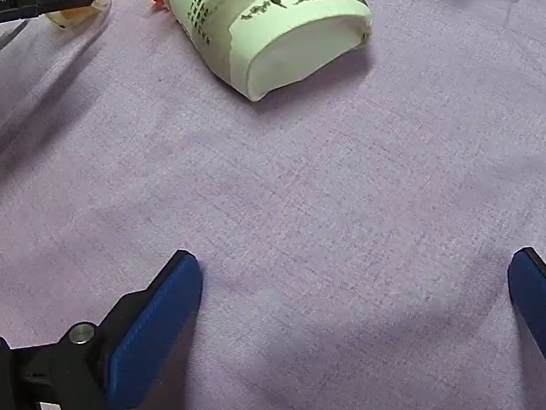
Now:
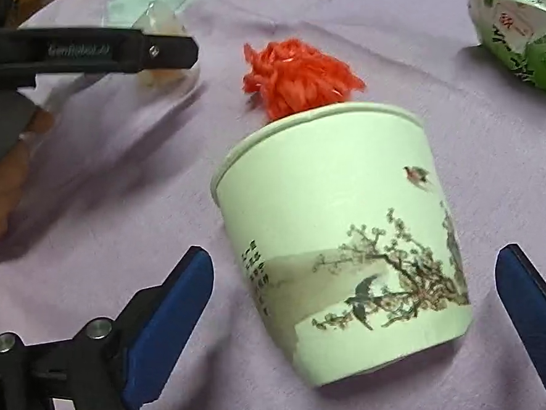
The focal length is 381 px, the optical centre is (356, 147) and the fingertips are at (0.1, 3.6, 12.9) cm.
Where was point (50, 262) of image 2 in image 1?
out of view
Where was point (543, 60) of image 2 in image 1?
out of view
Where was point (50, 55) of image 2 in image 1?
out of view
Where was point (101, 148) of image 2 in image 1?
[22, 99]
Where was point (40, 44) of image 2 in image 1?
out of view
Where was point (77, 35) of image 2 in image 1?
out of view
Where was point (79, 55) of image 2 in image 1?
out of view
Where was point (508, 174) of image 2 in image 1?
[427, 52]
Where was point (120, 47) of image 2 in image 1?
out of view
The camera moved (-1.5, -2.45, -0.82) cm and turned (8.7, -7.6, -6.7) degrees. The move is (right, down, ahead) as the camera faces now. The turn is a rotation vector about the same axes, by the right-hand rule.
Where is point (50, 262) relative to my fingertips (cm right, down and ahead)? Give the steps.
Match in image 1: out of view, so can't triangulate
Depth by eye ≈ 14.1 cm
Right of the camera ≈ -15.6 cm
Down from the camera ≈ 5.9 cm
From the fingertips = (right, down, depth) - fingertips = (-15.6, 5.9, 14.1) - (0.1, 3.6, 12.9) = (-15.7, 2.3, 1.2) cm
Between the fingers? no
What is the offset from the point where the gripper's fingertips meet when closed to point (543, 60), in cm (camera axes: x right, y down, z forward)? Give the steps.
Match in image 1: out of view, so can't triangulate
Depth by eye ≈ 18.2 cm
Right of the camera ≈ 10.0 cm
Down from the camera ≈ -4.6 cm
From the fingertips = (right, down, depth) - fingertips = (10.0, -4.6, 18.2) - (0.1, 3.6, 12.9) = (9.9, -8.2, 5.3) cm
Between the fingers? no
